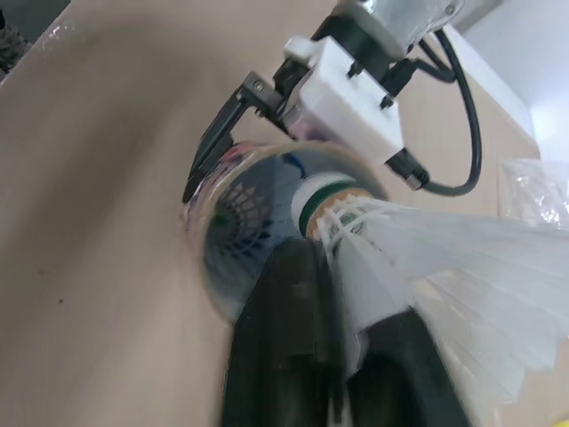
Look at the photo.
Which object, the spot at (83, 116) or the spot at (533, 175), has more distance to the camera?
The spot at (533, 175).

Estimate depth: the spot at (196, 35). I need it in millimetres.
278mm.

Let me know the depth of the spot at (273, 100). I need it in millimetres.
159mm.

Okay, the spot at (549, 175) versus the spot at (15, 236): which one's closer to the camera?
The spot at (15, 236).

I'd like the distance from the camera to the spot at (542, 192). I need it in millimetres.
523mm.

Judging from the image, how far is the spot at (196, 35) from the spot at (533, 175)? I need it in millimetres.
552mm.

